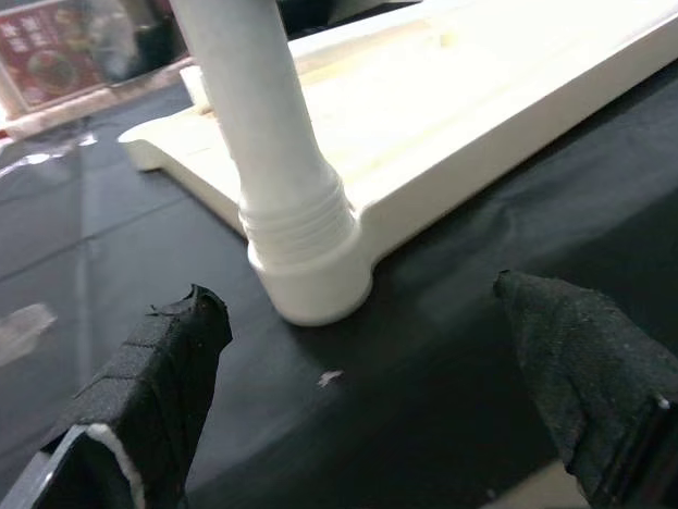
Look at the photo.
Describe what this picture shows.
A white plastic piece with a round post at its corner rests on a dark sheet, with two black-wrapped gripper fingers in the foreground and a red sign in the background.
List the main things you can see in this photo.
White plastic post and base, dark sheet, two black gripper fingers, red sign
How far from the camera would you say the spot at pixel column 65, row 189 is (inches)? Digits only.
18.7
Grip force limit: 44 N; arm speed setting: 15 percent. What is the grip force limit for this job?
The grip force limit is 44 N.
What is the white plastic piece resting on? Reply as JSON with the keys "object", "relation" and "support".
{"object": "white plastic piece", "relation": "on", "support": "dark sheet"}
